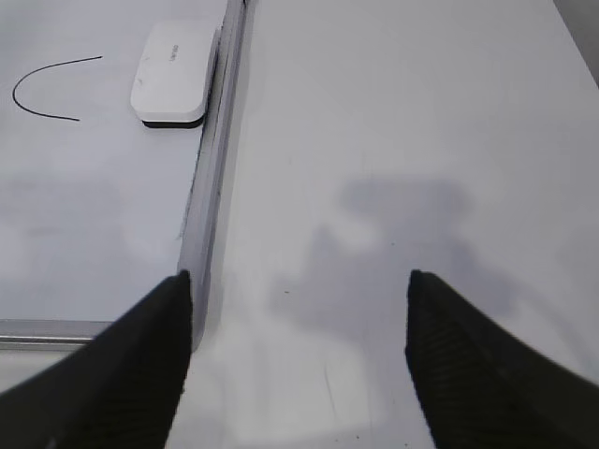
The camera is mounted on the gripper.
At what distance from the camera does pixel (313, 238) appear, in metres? 0.353 meters
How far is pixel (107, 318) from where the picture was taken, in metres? 0.305 meters
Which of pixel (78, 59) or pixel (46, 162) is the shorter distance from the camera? Pixel (46, 162)
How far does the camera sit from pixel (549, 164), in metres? 0.393 meters
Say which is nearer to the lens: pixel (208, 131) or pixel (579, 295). Pixel (579, 295)
